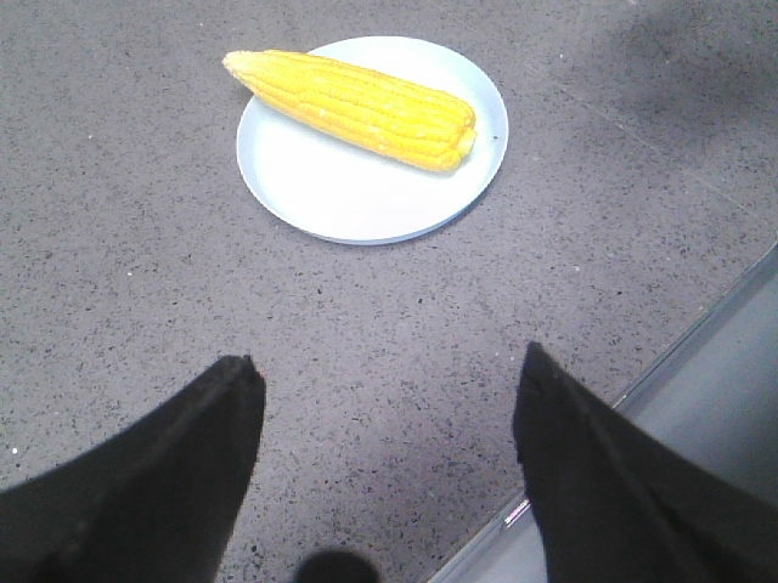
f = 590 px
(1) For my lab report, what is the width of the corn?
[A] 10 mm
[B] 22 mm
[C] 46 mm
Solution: C
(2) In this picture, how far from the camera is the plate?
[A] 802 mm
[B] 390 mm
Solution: B
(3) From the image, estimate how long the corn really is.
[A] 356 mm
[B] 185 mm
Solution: B
